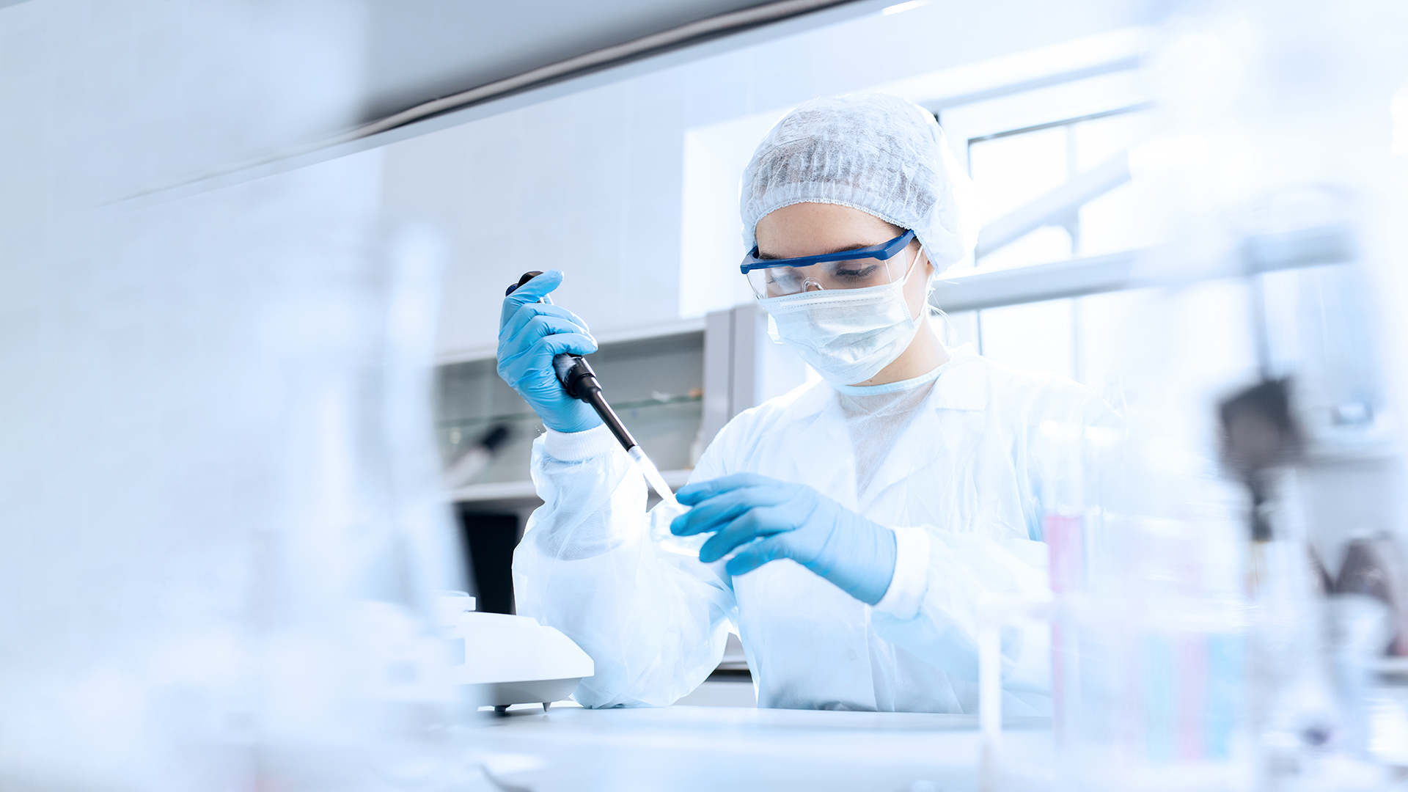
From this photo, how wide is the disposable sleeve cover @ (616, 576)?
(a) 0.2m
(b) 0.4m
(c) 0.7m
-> a
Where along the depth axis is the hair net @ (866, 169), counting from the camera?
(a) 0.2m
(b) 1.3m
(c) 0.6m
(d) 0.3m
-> b
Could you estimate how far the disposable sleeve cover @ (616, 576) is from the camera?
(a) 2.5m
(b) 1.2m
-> b
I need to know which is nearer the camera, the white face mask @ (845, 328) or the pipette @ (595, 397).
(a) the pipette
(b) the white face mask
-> a
